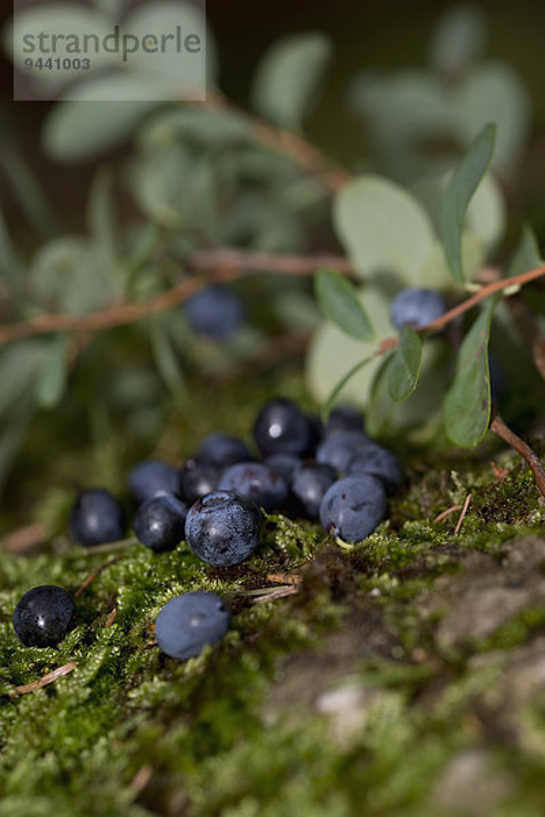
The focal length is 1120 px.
### length the green leaf at (463, 196) please
20 mm

